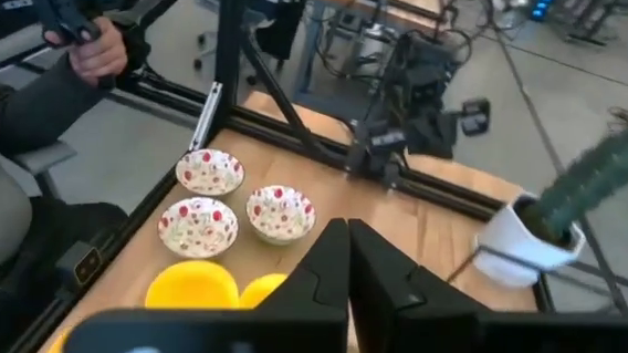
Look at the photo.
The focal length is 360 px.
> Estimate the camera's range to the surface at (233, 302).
Around 0.534 m.
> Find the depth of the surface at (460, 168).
Around 1.018 m.
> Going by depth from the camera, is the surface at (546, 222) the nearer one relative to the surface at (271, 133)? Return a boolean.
True
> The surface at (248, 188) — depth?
Around 0.773 m.
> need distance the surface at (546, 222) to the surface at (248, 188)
Around 0.572 m.
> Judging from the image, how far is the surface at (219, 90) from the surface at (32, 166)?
Around 0.396 m.
